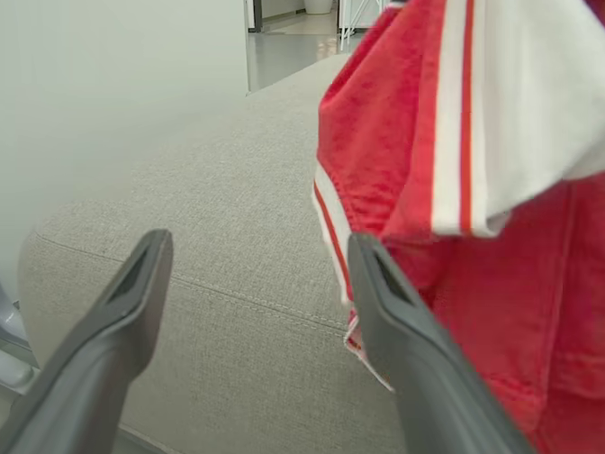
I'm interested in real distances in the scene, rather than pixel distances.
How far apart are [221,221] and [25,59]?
514 mm

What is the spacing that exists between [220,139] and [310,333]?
0.335m

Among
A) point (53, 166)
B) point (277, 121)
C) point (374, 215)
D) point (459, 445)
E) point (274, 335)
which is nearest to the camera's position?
point (459, 445)

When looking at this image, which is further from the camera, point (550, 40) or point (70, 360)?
point (550, 40)

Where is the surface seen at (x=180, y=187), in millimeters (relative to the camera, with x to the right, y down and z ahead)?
(-133, -43, 470)

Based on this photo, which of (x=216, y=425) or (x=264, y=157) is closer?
(x=216, y=425)

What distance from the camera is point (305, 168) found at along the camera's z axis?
49.4 centimetres

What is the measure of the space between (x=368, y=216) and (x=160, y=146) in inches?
18.52

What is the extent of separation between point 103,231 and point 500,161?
0.386m

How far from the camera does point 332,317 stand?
13.41 inches

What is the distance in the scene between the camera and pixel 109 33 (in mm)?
810

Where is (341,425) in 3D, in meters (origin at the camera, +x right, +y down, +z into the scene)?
(0.029, 0.147, 0.332)

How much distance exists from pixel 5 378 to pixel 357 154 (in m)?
0.645

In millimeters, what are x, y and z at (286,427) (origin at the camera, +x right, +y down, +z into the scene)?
(-13, 159, 352)

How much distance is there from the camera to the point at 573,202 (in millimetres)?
165

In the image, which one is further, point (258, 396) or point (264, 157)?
point (264, 157)

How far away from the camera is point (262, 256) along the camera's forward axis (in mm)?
381

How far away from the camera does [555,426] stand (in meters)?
0.200

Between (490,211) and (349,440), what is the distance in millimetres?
250

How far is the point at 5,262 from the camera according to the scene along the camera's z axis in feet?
2.244

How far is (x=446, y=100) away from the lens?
160mm

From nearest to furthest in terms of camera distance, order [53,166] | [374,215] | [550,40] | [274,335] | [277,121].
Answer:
[550,40] < [374,215] < [274,335] < [277,121] < [53,166]

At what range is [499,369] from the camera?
0.596 ft
